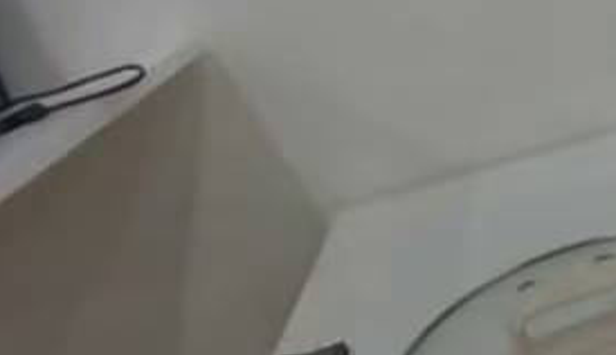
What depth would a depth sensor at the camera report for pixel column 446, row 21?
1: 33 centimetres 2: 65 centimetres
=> 2
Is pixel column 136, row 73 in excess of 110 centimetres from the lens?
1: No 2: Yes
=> 1
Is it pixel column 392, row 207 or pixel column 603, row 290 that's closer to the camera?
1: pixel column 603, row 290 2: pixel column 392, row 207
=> 1
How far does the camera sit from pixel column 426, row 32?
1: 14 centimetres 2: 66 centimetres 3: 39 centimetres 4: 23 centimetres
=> 2
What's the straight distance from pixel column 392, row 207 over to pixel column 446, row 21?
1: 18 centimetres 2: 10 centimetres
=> 1
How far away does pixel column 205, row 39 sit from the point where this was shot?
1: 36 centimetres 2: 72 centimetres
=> 2
